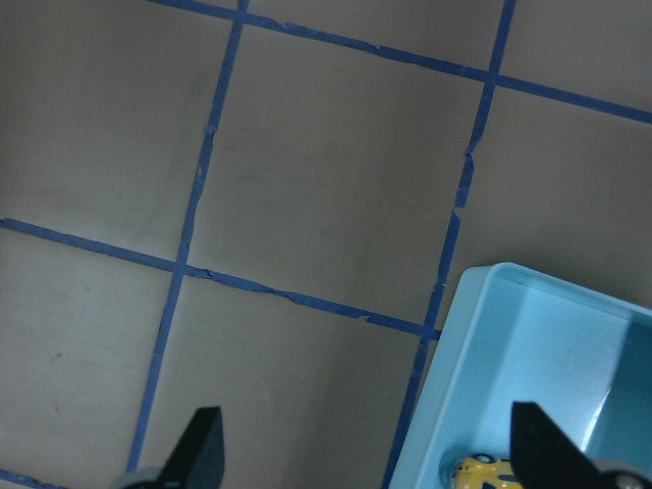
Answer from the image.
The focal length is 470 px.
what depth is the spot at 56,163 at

44.6cm

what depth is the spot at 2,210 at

44.9cm

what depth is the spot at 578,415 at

43.3cm

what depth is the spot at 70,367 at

45.2cm

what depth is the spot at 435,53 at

42.9cm

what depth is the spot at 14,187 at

44.8cm

